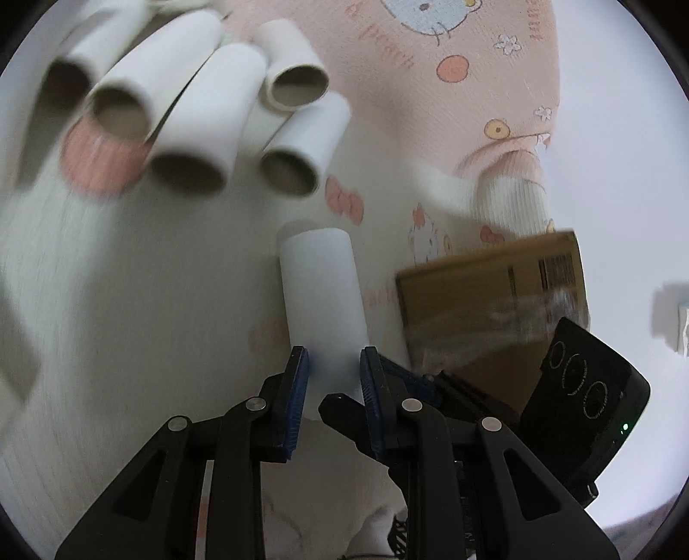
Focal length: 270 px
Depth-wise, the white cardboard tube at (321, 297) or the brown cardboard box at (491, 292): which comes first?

It looks like the white cardboard tube is nearer.

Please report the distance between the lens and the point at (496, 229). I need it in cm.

45.2cm.

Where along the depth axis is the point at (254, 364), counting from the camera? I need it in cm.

13.3cm or so.

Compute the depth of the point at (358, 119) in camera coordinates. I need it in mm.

269mm, roughly.

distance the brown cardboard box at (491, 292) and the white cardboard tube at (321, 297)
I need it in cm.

About 16.0cm apart.

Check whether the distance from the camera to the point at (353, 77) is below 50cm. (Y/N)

Y

